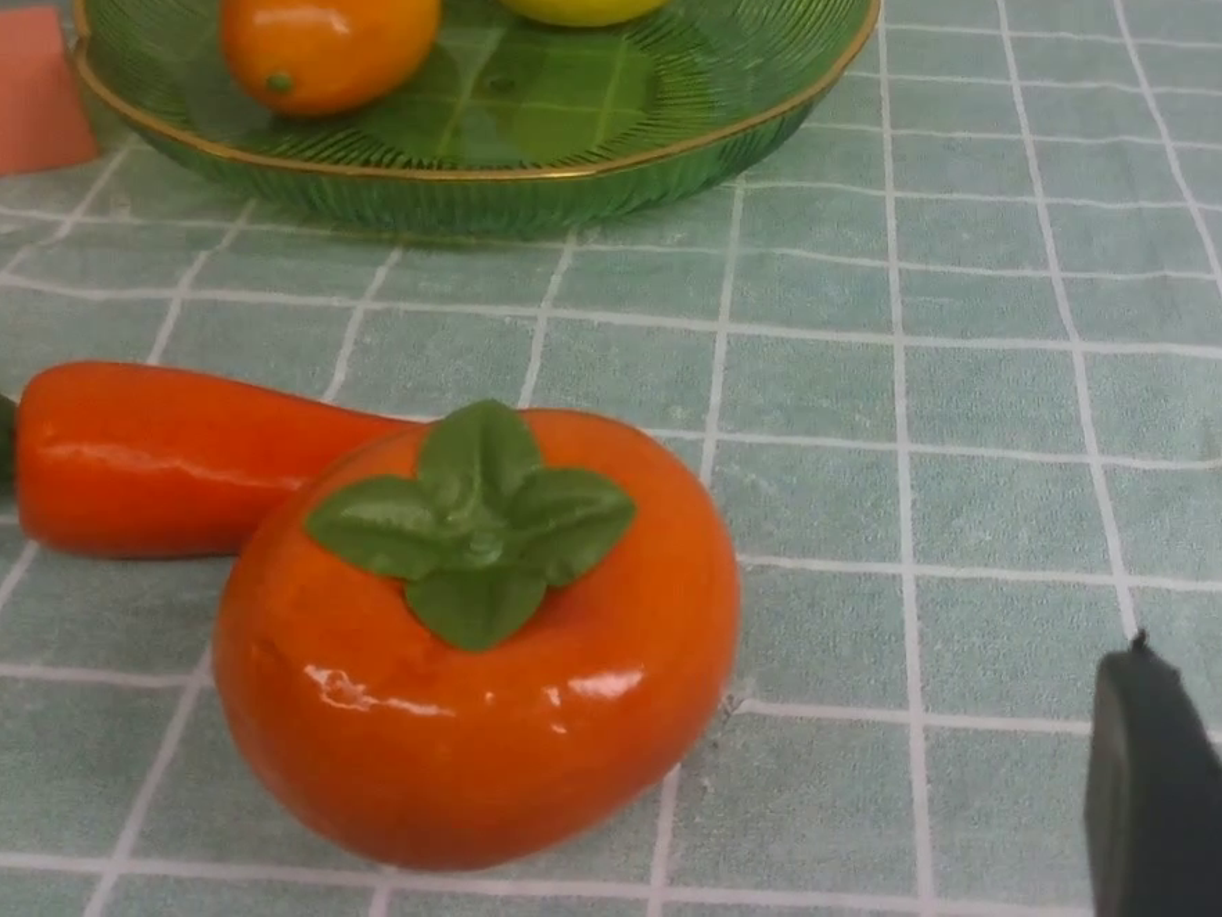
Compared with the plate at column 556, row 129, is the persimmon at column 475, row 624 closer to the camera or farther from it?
closer
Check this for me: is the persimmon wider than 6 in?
no
